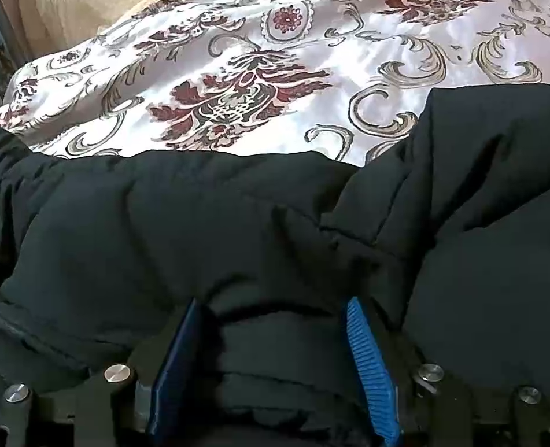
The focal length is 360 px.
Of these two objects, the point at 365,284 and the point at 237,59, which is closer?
the point at 365,284

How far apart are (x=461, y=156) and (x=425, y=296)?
5.7 centimetres

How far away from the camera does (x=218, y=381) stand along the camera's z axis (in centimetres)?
9.5

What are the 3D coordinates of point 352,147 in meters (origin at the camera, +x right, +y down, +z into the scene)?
(0.045, -0.044, 0.198)

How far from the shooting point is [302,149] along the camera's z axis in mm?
207

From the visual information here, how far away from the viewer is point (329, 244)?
0.407ft

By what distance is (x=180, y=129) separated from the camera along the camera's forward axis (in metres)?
0.275

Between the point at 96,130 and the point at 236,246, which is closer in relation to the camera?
the point at 236,246

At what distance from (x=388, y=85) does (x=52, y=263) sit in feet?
0.800

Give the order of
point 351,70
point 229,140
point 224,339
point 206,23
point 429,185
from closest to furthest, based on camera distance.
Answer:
point 224,339, point 429,185, point 229,140, point 351,70, point 206,23

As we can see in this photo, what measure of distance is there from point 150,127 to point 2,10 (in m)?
1.215

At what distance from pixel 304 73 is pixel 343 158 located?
0.135 meters

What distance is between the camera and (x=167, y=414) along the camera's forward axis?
0.227 ft

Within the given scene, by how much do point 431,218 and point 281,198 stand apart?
0.191 ft

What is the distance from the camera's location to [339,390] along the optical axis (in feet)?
0.293

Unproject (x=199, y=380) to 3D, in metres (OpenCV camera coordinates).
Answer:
(-0.022, 0.046, 0.095)

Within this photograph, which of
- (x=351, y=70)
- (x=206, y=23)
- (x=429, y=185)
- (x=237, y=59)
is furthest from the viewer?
(x=206, y=23)

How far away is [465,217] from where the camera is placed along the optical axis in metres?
0.124

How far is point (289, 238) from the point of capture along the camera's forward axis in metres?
0.123

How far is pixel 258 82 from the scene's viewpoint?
0.296m

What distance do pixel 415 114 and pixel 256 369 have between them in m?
0.186

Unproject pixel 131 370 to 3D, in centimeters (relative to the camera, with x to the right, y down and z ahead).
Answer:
(-3.3, 3.4, 7.3)

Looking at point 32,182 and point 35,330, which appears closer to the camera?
point 35,330
